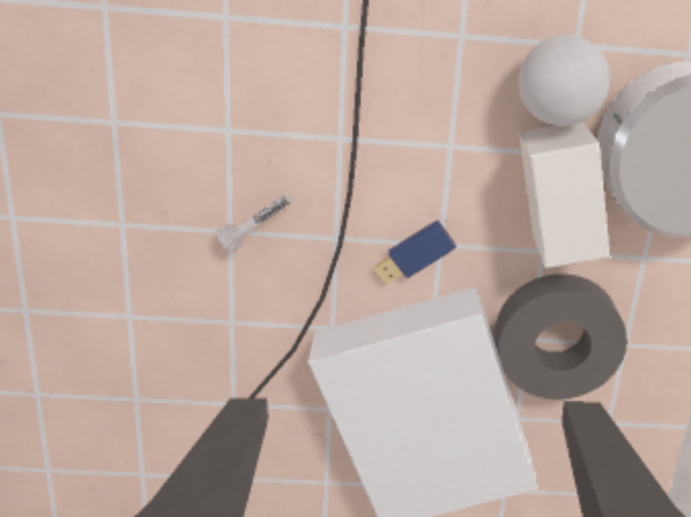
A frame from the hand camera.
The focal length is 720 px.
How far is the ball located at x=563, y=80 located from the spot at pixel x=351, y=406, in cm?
The segment joining the ball located at x=563, y=80 and the spot at pixel x=351, y=406 has a length of 21.1 centimetres.

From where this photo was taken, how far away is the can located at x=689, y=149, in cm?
Seen from the camera, the can located at x=689, y=149 lies at a depth of 32.4 centimetres.

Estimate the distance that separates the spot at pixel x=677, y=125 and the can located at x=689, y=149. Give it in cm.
The straight-line distance between the spot at pixel x=677, y=125 and the can located at x=689, y=149 is 1.4 centimetres.

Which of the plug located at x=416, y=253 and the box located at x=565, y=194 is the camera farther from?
Of the plug located at x=416, y=253 and the box located at x=565, y=194, the camera is farther from the plug.

